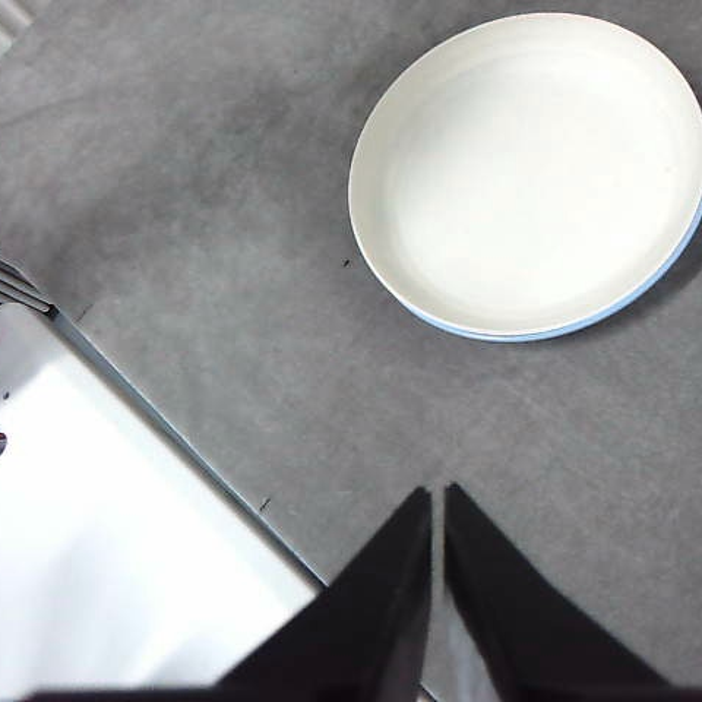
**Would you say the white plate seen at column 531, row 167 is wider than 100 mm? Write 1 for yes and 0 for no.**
1

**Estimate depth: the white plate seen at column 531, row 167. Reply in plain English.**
The white plate seen at column 531, row 167 is at a depth of 402 mm.

